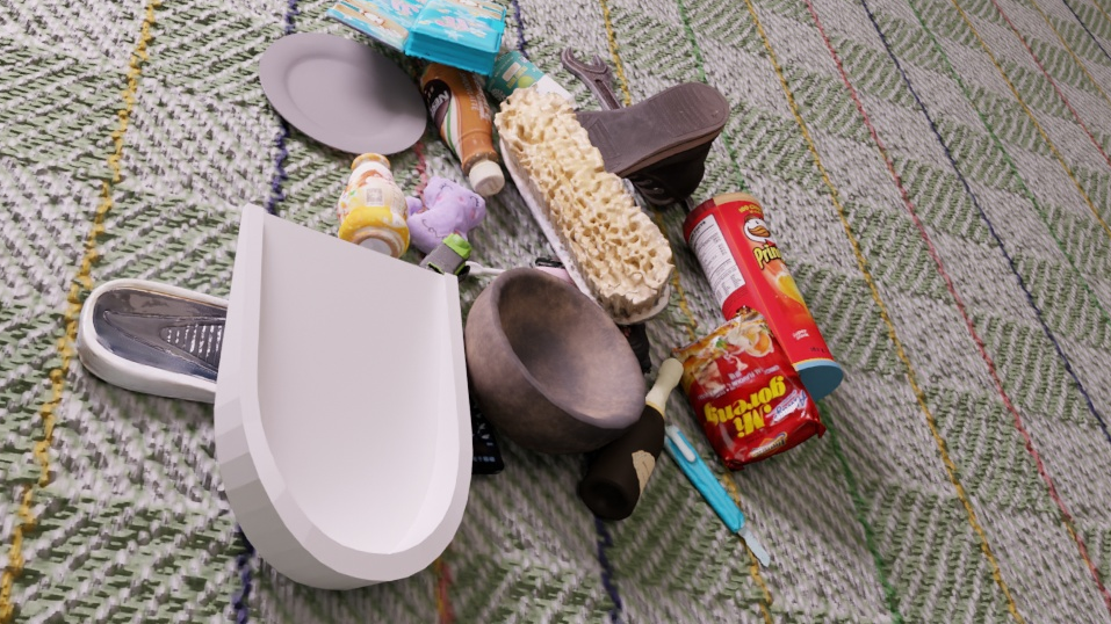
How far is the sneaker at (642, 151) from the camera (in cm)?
113.3
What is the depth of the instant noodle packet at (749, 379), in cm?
96.6
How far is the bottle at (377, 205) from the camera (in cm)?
94.6
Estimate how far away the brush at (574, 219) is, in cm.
100.8
